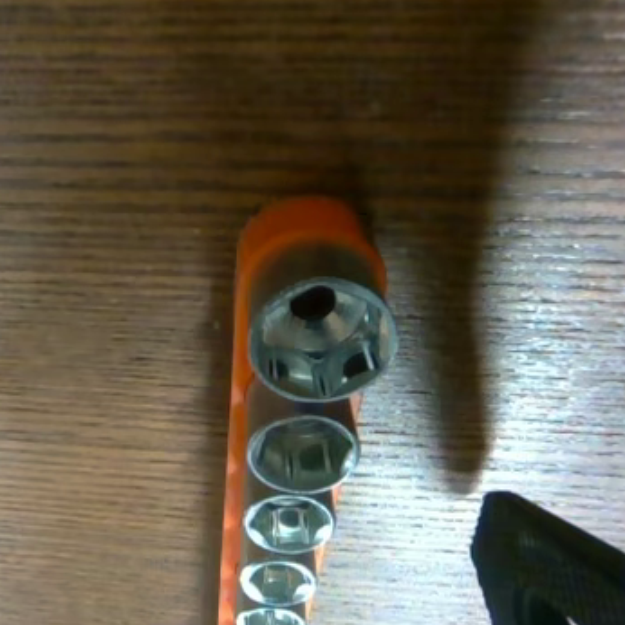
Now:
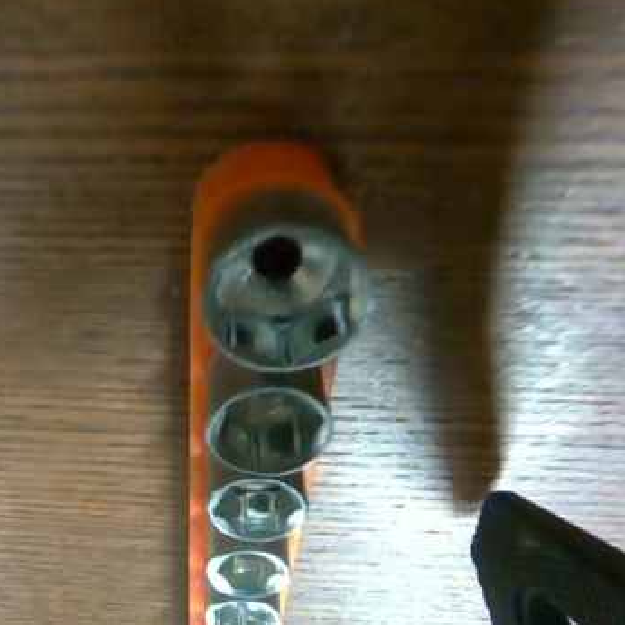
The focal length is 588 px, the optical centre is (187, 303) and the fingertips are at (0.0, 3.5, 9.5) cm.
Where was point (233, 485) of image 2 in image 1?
[268, 501]
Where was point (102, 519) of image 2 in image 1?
[139, 530]
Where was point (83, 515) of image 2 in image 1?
[122, 526]
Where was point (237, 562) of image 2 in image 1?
[267, 573]
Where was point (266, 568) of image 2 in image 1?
[294, 578]
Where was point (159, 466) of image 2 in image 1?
[195, 482]
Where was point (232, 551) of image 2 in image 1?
[264, 562]
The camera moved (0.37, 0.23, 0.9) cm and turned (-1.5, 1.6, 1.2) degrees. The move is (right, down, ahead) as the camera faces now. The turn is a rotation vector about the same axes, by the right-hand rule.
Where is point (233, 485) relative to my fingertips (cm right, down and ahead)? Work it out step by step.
Match in image 1: (268, 501)
Lens distortion: small
With the camera's turn undone = (268, 501) rotated by (1.5, -1.6, -1.2) degrees = (255, 482)
Parallax in x = 255 - 233 = 22 px
Pixels from centre = 255 - 187 = 68 px
Depth = (focal length * move right - pixels from centre * move ahead) / parallax = (588 * 0.37 - 68 * 0.9) / 22 = (217.56 - 61.2) / 22 = 156.36 / 22 = 7.1 cm
Right of the camera = (x - centre x) * depth / focal length = (233 - 187) * 7.1 / 588 = 0.6 cm
Down from the camera = (y - centre y) * depth / focal length = (485 - 303) * 7.1 / 588 = 2.2 cm
From the fingertips = (right, down, depth) - fingertips = (0.6, 2.2, 7.1) - (0.0, 3.5, 9.5) = (0.6, -1.3, -2.4) cm
Is that point where the fingertips would close? no
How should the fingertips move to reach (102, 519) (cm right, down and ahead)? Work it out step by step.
Match in image 1: (139, 530)
Lens distortion: small
With the camera's turn undone = (139, 530) rotated by (1.5, -1.6, -1.2) degrees = (128, 514)
Parallax in x = 128 - 102 = 26 px
Pixels from centre = 128 - 187 = -59 px
Depth = (focal length * move right - pixels from centre * move ahead) / parallax = (588 * 0.37 - (-59) * 0.9) / 26 = (217.56 - (-53.1)) / 26 = 270.66 / 26 = 10.4 cm
Right of the camera = (x - centre x) * depth / focal length = (102 - 187) * 10.4 / 588 = -1.5 cm
Down from the camera = (y - centre y) * depth / focal length = (519 - 303) * 10.4 / 588 = 3.8 cm
From the fingertips = (right, down, depth) - fingertips = (-1.5, 3.8, 10.4) - (0.0, 3.5, 9.5) = (-1.5, 0.3, 0.9) cm
Is that point where the fingertips would close? maybe
